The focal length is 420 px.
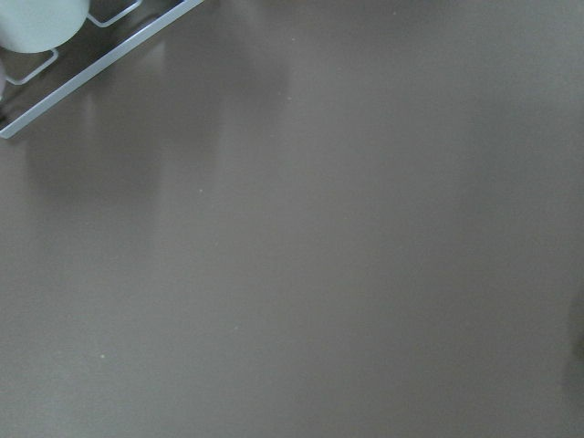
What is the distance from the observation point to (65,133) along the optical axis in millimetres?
347

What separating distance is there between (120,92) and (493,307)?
1.139 ft

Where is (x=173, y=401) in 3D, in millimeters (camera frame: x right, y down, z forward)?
(-95, 145, 341)

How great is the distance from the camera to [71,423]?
1.124ft

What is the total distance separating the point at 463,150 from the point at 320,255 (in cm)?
14.2

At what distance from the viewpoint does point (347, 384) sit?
1.108 feet

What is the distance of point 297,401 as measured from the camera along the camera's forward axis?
1.109 feet

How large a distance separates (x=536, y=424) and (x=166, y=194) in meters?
0.352

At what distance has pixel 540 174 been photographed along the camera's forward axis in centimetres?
34.3

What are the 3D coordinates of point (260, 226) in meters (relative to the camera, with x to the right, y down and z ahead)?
(-0.026, 0.004, 0.341)

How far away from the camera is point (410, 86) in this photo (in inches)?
13.41

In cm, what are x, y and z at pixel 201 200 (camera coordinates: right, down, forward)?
(-7.4, -1.7, 34.3)

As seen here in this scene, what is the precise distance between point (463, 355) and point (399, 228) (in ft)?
0.371

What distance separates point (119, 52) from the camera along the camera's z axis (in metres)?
0.344

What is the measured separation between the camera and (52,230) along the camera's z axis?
1.135 ft

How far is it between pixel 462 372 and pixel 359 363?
0.268ft

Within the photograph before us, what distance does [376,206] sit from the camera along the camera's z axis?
13.36 inches

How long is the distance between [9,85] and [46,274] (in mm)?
158
